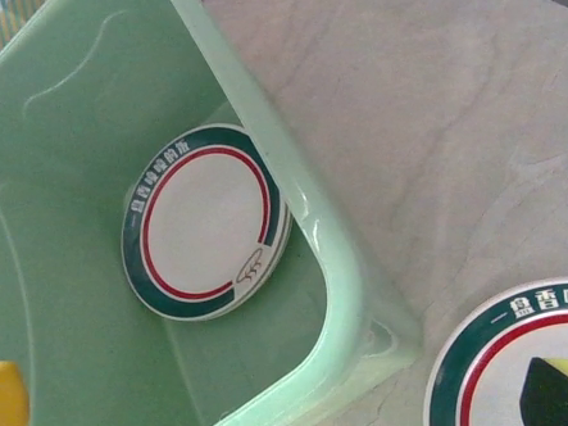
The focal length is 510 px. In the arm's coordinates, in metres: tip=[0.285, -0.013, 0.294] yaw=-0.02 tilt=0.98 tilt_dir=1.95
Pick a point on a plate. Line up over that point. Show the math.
Plate: at (208, 223)
Going straight down, the gripper lands at: (496, 404)
Error right in the image ~ -0.219 m
Error up in the image ~ 0.159 m
Image right, in the arm's axes = (cos(yaw), sin(yaw)) = (cos(-0.02), sin(-0.02)) = (1.000, -0.020)
Image up, in the arm's axes = (-sin(yaw), cos(yaw)) = (0.020, 1.000)
Move = error right * image right + error up * image up = -0.219 * (1.000, -0.020) + 0.159 * (0.020, 1.000) = (-0.216, 0.163) m
New position = tip + move = (0.285, -0.013) + (-0.216, 0.163) = (0.069, 0.150) m
Length of the move = sqrt((-0.216)**2 + 0.163**2) = 0.271 m
Lined up to begin with (within 0.02 m)? 0.271 >= 0.02, so no
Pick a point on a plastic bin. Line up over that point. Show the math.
Plastic bin: at (157, 407)
Going straight down, the gripper lands at: (496, 404)
Error right in the image ~ -0.248 m
Error up in the image ~ 0.002 m
Image right, in the arm's axes = (cos(yaw), sin(yaw)) = (cos(-0.02), sin(-0.02)) = (1.000, -0.020)
Image up, in the arm's axes = (-sin(yaw), cos(yaw)) = (0.020, 1.000)
Move = error right * image right + error up * image up = -0.248 * (1.000, -0.020) + 0.002 * (0.020, 1.000) = (-0.248, 0.007) m
New position = tip + move = (0.285, -0.013) + (-0.248, 0.007) = (0.037, -0.006) m
Length of the move = sqrt((-0.248)**2 + 0.007**2) = 0.248 m
Lined up to begin with (within 0.02 m)? 0.248 >= 0.02, so no
